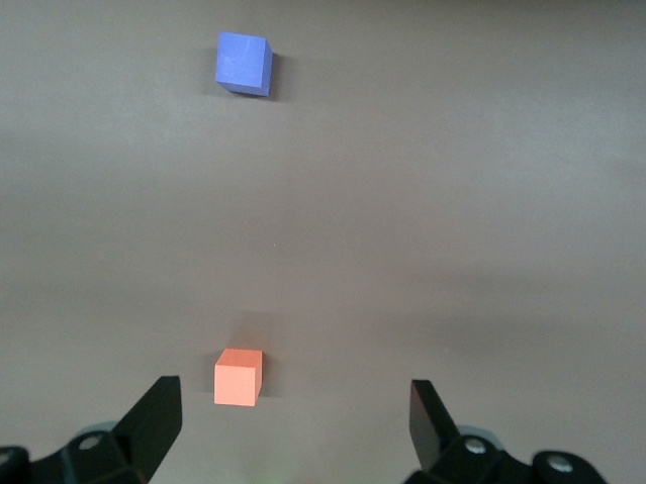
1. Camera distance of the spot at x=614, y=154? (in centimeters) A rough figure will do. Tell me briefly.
From where the picture was taken, the spot at x=614, y=154 is about 56 cm away.
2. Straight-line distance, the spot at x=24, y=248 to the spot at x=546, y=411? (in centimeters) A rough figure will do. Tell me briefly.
distance from the spot at x=24, y=248 to the spot at x=546, y=411 is roughly 88 cm
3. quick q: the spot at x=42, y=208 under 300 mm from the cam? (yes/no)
No
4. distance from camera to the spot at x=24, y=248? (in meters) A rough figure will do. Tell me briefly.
Looking through the camera, the spot at x=24, y=248 is about 0.60 m away.
